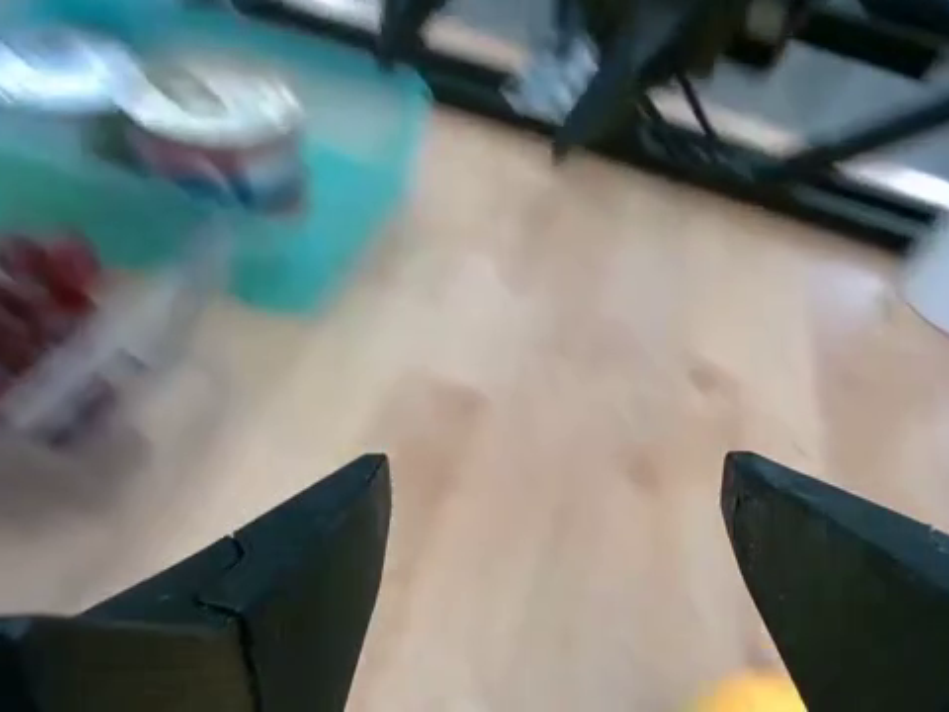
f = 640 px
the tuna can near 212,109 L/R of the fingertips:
Left
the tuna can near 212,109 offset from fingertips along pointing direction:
23.5 centimetres
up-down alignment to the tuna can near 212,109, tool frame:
Up: 6.6 centimetres
